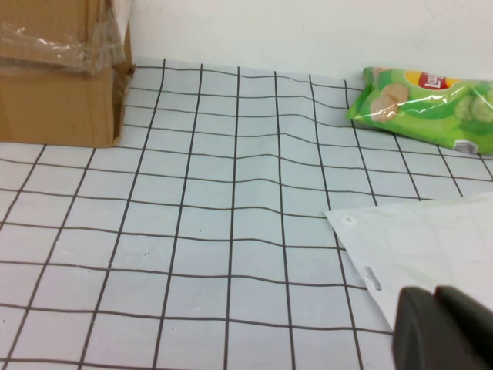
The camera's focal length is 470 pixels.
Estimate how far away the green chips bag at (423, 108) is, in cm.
51.2
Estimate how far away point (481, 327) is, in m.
0.094
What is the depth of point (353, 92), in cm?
57.3
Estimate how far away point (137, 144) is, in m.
0.440
